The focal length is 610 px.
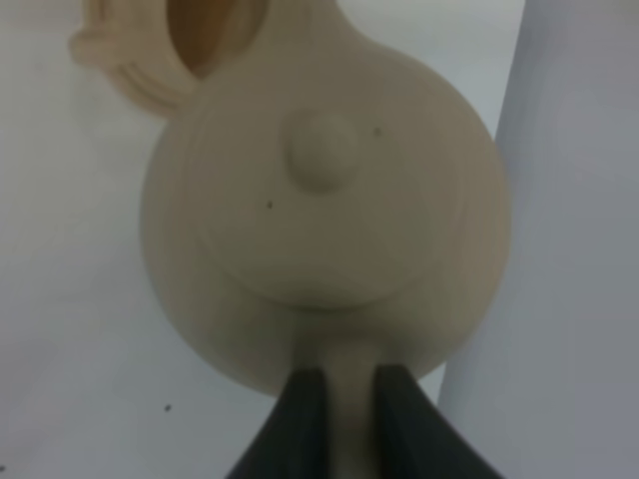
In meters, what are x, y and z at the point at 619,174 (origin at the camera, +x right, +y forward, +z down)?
(0.172, 0.356, -0.038)

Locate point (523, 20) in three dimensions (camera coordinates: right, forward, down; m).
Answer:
(0.125, 0.382, -0.137)

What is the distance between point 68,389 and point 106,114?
4.35 inches

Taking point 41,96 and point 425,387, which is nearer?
point 41,96

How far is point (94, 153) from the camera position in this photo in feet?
0.724

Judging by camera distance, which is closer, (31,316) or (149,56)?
(149,56)

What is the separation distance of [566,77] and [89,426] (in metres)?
0.325

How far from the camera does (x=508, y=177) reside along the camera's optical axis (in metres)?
0.410

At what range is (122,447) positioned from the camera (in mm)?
272

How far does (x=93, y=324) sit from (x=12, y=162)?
7.2 cm

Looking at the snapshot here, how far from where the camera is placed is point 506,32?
36.1 cm

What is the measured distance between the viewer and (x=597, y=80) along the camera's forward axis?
14.19 inches

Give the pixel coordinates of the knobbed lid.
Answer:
(321,150)

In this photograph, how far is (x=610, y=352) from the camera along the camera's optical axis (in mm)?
367

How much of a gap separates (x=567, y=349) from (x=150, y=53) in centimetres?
31.8

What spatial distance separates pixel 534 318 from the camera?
0.406 meters

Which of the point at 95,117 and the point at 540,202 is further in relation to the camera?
the point at 540,202

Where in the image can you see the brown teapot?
[329,230]

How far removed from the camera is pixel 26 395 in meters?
0.234

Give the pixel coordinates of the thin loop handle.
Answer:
(346, 420)
